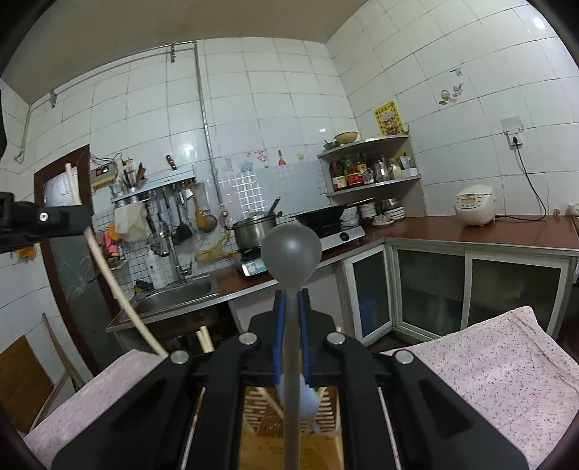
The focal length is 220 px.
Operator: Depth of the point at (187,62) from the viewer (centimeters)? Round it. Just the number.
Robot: 122
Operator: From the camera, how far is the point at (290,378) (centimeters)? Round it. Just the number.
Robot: 10
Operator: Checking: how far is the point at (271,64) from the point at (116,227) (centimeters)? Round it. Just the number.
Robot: 174
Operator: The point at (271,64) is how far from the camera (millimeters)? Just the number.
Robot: 1496
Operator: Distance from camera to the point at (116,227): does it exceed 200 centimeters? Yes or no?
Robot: no
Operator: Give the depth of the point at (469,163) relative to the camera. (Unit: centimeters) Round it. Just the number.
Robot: 101
